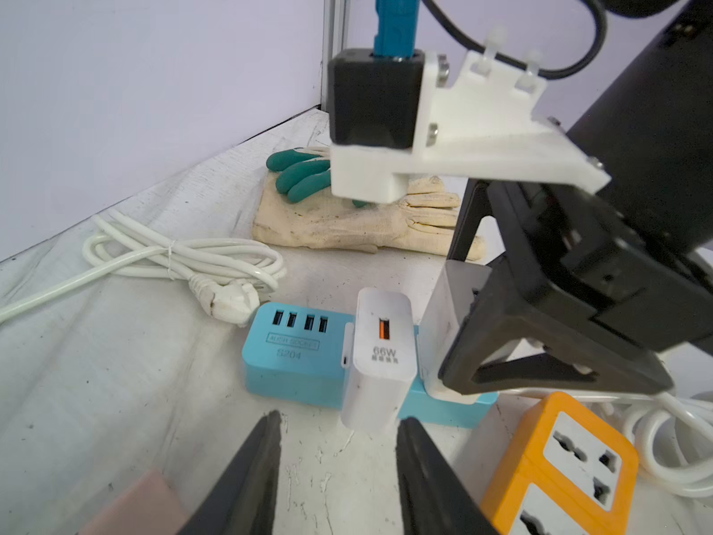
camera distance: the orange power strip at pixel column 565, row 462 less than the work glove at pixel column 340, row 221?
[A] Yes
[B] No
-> [A] Yes
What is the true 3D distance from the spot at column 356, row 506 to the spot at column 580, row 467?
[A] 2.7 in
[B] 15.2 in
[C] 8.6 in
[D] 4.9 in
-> [D] 4.9 in
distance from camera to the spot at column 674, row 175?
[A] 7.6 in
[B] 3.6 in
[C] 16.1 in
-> [B] 3.6 in
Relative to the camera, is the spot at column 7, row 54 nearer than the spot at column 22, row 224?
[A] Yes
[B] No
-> [A] Yes
